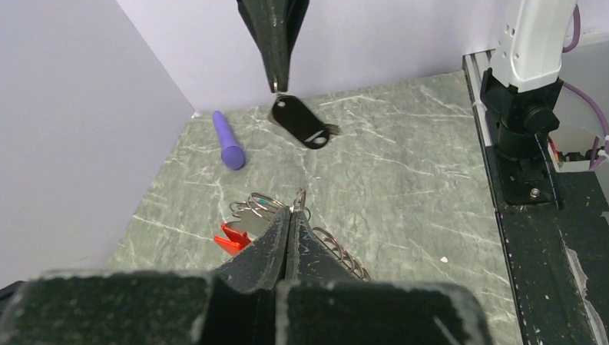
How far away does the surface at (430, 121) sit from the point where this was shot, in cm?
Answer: Somewhere near 62.1 cm.
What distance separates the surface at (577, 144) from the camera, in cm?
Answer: Close to 48.9 cm.
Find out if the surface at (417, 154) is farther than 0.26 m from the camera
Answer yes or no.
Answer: Yes
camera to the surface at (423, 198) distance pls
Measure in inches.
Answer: Depth: 20.4 in.
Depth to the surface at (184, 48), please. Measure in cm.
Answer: Roughly 80.9 cm.
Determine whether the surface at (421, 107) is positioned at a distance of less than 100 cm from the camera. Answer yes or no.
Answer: Yes
